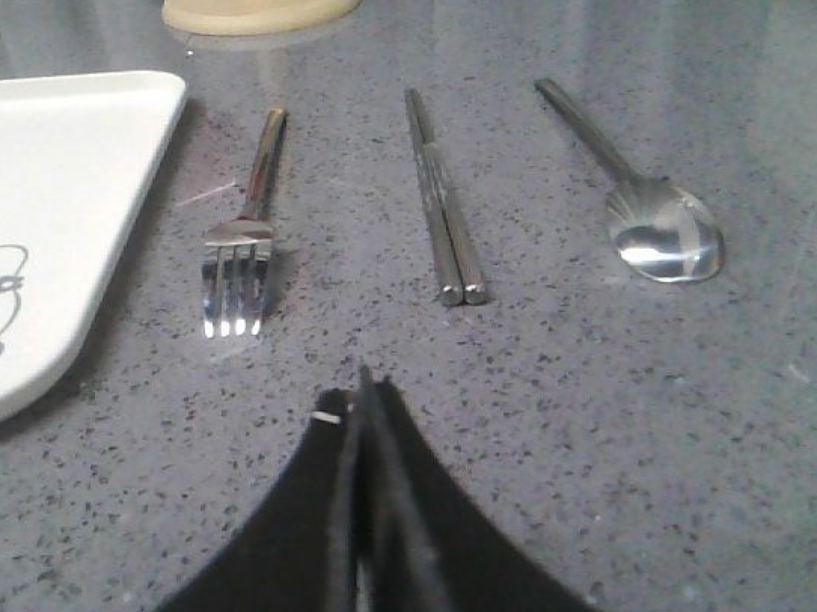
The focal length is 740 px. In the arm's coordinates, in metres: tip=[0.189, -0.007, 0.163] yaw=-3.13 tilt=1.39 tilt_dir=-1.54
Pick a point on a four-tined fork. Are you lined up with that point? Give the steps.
Four-tined fork: pixel (246, 232)
Spot straight below the gripper: below the picture
Error right in the picture: about -0.042 m
Error up in the picture: about 0.135 m
Picture right, in the arm's axes = (cos(yaw), sin(yaw)) = (cos(-3.13), sin(-3.13)) = (-1.000, -0.012)
Picture up, in the arm's axes = (-sin(yaw), cos(yaw)) = (0.012, -1.000)
Move = error right * picture right + error up * picture up = -0.042 * (-1.000, -0.012) + 0.135 * (0.012, -1.000) = (0.044, -0.134) m
Goal = tip + move = (0.189, -0.007) + (0.044, -0.134) = (0.233, -0.141) m
Distance to move = sqrt(0.044^2 + (-0.134)^2) = 0.141 m
Lined up (within 0.02 m)? 0.141 >= 0.02, so no
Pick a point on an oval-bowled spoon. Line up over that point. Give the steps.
Oval-bowled spoon: pixel (635, 196)
Spot straight below the gripper: below the picture
Error right in the picture: about 0.096 m
Error up in the picture: about 0.160 m
Picture right, in the arm's axes = (cos(yaw), sin(yaw)) = (cos(-3.13), sin(-3.13)) = (-1.000, -0.012)
Picture up, in the arm's axes = (-sin(yaw), cos(yaw)) = (0.012, -1.000)
Move = error right * picture right + error up * picture up = 0.096 * (-1.000, -0.012) + 0.160 * (0.012, -1.000) = (-0.094, -0.161) m
Goal = tip + move = (0.189, -0.007) + (-0.094, -0.161) = (0.095, -0.168) m
Distance to move = sqrt((-0.094)^2 + (-0.161)^2) = 0.186 m
Lined up before the move (within 0.02 m)? 0.186 >= 0.02, so no
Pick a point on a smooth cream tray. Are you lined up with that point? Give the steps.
Smooth cream tray: pixel (6, 156)
Spot straight below the gripper: below the picture
Error right in the picture: about -0.174 m
Error up in the picture: about 0.247 m
Picture right, in the arm's axes = (cos(yaw), sin(yaw)) = (cos(-3.13), sin(-3.13)) = (-1.000, -0.012)
Picture up, in the arm's axes = (-sin(yaw), cos(yaw)) = (0.012, -1.000)
Move = error right * picture right + error up * picture up = -0.174 * (-1.000, -0.012) + 0.247 * (0.012, -1.000) = (0.177, -0.245) m
Goal = tip + move = (0.189, -0.007) + (0.177, -0.245) = (0.366, -0.252) m
Distance to move = sqrt(0.177^2 + (-0.245)^2) = 0.302 m
Lined up (within 0.02 m)? 0.302 >= 0.02, so no
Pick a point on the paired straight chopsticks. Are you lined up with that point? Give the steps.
Paired straight chopsticks: pixel (440, 205)
Spot straight below the gripper: below the picture
Error right in the picture: about 0.026 m
Error up in the picture: about 0.173 m
Picture right, in the arm's axes = (cos(yaw), sin(yaw)) = (cos(-3.13), sin(-3.13)) = (-1.000, -0.012)
Picture up, in the arm's axes = (-sin(yaw), cos(yaw)) = (0.012, -1.000)
Move = error right * picture right + error up * picture up = 0.026 * (-1.000, -0.012) + 0.173 * (0.012, -1.000) = (-0.024, -0.173) m
Goal = tip + move = (0.189, -0.007) + (-0.024, -0.173) = (0.165, -0.180) m
Distance to move = sqrt((-0.024)^2 + (-0.173)^2) = 0.175 m
Lined up (within 0.02 m)? 0.175 >= 0.02, so no
